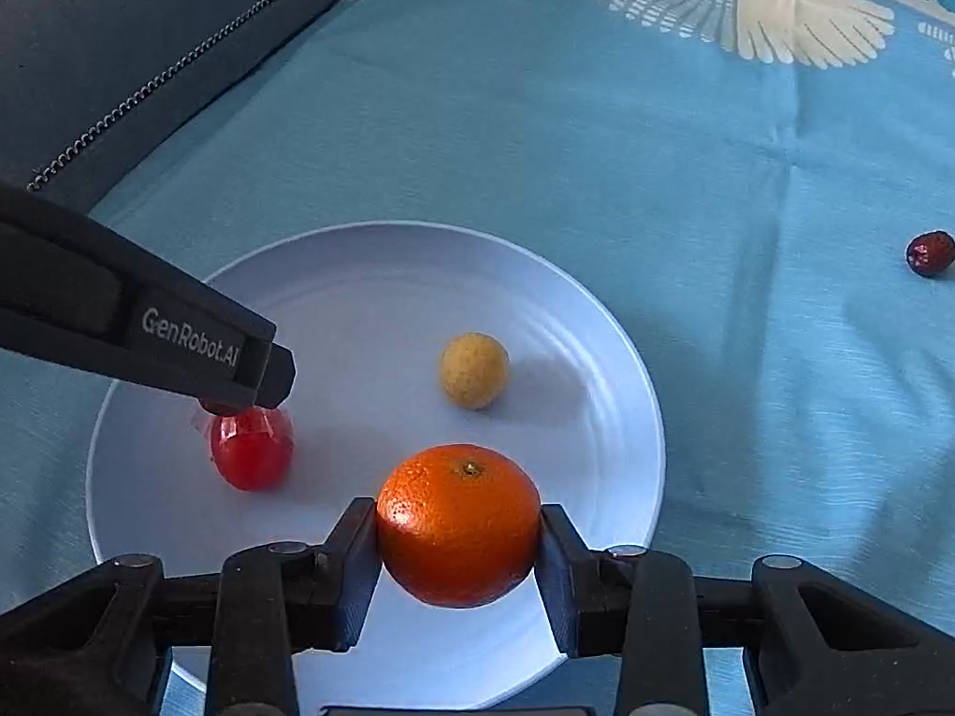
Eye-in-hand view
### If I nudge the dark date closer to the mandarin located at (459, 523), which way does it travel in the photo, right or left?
Left

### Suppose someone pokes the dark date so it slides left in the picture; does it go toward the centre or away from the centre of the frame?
Toward the centre

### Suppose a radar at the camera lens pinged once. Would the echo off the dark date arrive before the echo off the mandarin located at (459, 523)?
No

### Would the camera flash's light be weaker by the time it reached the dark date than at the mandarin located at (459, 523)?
Yes

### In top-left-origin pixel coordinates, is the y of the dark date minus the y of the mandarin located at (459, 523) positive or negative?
Negative

